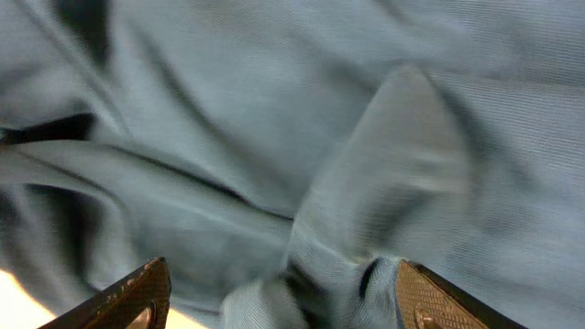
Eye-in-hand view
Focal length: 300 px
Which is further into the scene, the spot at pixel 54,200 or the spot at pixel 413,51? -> the spot at pixel 54,200
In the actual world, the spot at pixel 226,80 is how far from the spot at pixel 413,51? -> 9.5 cm
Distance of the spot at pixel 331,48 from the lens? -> 13.9 cm
